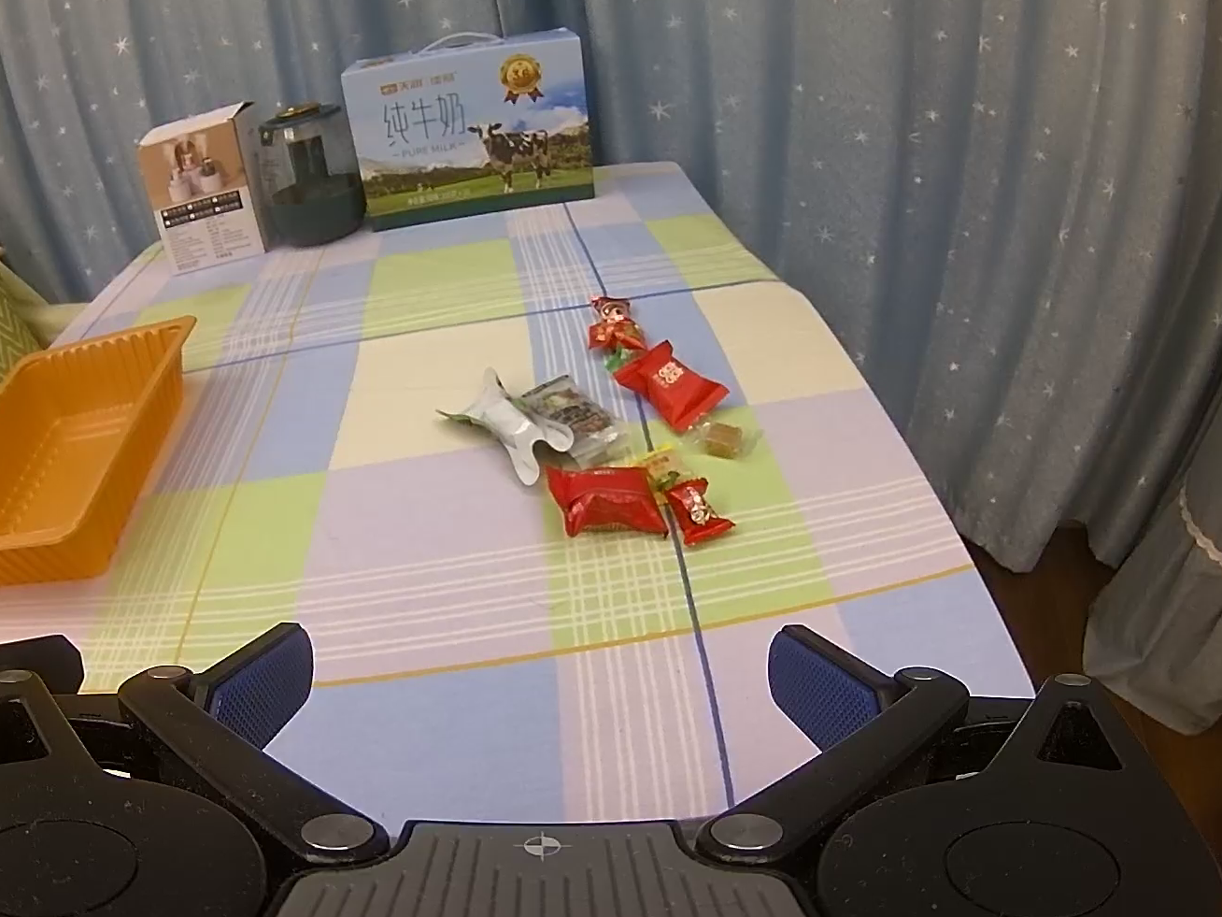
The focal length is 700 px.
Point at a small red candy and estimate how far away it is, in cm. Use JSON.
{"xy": [700, 513], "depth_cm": 38.3}
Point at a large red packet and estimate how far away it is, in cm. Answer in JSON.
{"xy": [604, 501], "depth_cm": 38.4}
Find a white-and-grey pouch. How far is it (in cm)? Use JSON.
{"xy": [534, 424], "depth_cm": 44.7}
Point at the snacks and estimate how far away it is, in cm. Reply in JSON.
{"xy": [609, 424], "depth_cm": 44.8}
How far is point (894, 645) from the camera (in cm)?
31.8
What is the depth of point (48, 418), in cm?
55.8
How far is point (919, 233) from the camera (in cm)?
95.5
